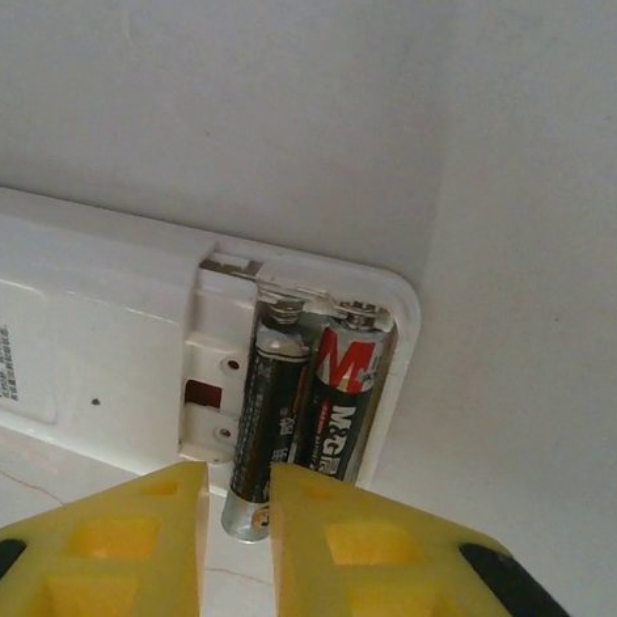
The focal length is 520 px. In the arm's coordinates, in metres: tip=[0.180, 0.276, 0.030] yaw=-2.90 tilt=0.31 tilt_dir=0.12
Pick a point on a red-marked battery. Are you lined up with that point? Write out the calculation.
Red-marked battery: at (343, 388)
Going straight down, the gripper lands at: (242, 481)
Offset right in the image ≈ 0.017 m
Offset up in the image ≈ 0.022 m
Image right, in the arm's axes = (cos(yaw), sin(yaw)) = (cos(-2.90), sin(-2.90)) = (-0.971, -0.239)
Image up, in the arm's axes = (-sin(yaw), cos(yaw)) = (0.239, -0.971)
Move = offset right × image right + offset up × image up = 0.017 × (-0.971, -0.239) + 0.022 × (0.239, -0.971) = (-0.011, -0.025) m
Target = tip + move = (0.180, 0.276) + (-0.011, -0.025) = (0.169, 0.251) m
Distance to move = √((-0.011)² + (-0.025)²) = 0.027 m
Lined up (within 0.02 m)? 0.027 ≥ 0.02, so no
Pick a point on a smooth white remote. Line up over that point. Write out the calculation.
Smooth white remote: at (39, 322)
Going straight down, the gripper lands at: (242, 481)
Offset right in the image ≈ -0.039 m
Offset up in the image ≈ 0.026 m
Image right, in the arm's axes = (cos(yaw), sin(yaw)) = (cos(-2.90), sin(-2.90)) = (-0.971, -0.239)
Image up, in the arm's axes = (-sin(yaw), cos(yaw)) = (0.239, -0.971)
Move = offset right × image right + offset up × image up = -0.039 × (-0.971, -0.239) + 0.026 × (0.239, -0.971) = (0.044, -0.016) m
Target = tip + move = (0.180, 0.276) + (0.044, -0.016) = (0.224, 0.260) m
Distance to move = √(0.044² + (-0.016)²) = 0.047 m
Lined up to begin with (within 0.02 m)? 0.047 ≥ 0.02, so no
